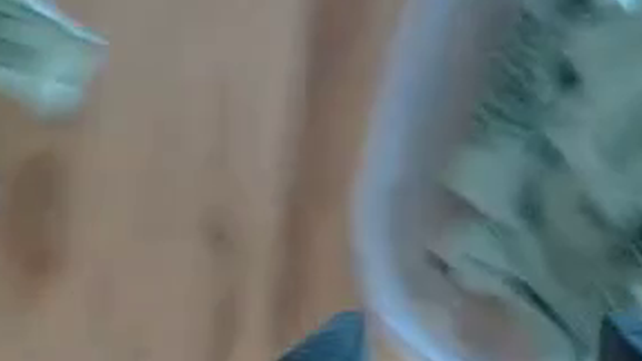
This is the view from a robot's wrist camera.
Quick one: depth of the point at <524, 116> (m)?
Roughly 0.143 m.
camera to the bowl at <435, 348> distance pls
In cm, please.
Roughly 17.3 cm.
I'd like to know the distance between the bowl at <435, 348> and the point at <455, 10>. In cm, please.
Best guess: 8.3 cm.
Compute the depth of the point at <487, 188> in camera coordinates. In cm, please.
About 15.1 cm from the camera.
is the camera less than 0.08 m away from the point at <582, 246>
no
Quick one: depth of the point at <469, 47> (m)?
The depth is 0.175 m.
